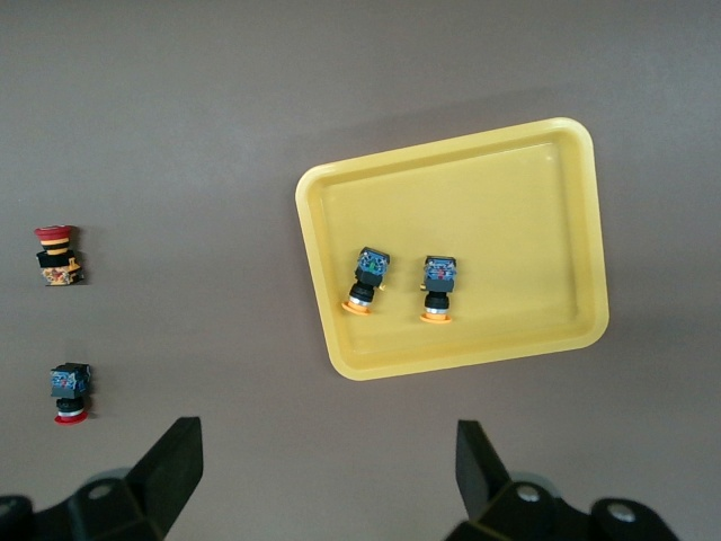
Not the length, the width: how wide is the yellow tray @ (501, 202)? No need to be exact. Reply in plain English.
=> About 330 mm.
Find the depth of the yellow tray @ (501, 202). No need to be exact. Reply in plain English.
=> Maybe 512 mm.
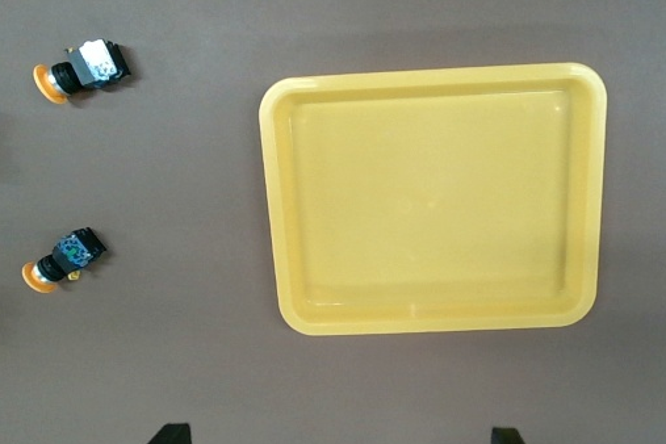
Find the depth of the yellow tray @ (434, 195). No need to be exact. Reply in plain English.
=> Maybe 533 mm.
